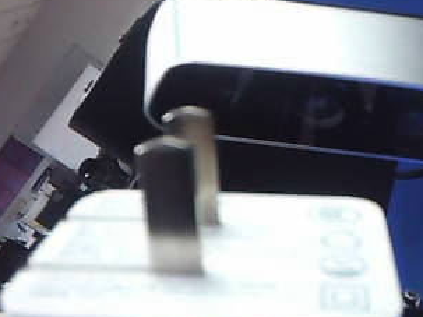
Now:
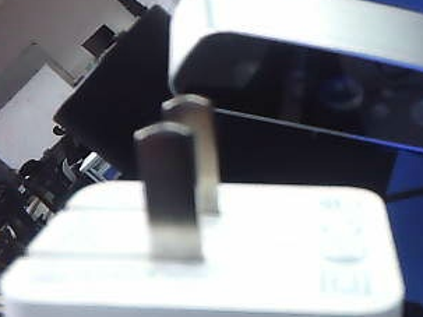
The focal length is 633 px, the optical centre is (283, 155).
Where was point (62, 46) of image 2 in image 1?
[101, 44]
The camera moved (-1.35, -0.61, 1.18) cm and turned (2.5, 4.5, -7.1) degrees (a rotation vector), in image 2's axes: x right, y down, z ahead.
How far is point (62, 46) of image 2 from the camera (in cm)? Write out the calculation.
In image 1: (101, 44)
Lens distortion: small
Corrected for the turn = (101, 44) rotated by (-2.5, -4.5, 7.1) degrees = (61, 45)
Parallax in x = 61 - 62 = -1 px, too small to triangulate
Depth by eye ~ 602.3 cm
